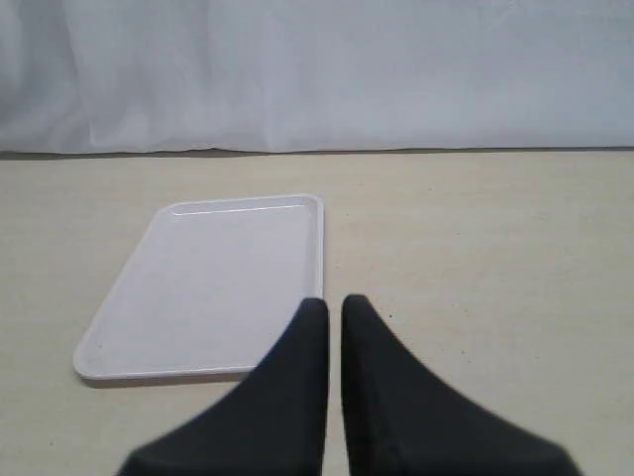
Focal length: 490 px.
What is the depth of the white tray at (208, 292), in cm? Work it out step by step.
True size ≈ 19.7 cm
Edges: (110, 293), (321, 280)
Size in the image = √((321 - 110)² + (293 - 280)²) = 211 px
Depth = focal length × true size / size in the image = 490 × 19.7 / 211 = 45.7 cm
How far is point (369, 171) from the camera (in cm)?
64.1
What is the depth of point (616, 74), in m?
0.583
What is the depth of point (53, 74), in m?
0.682
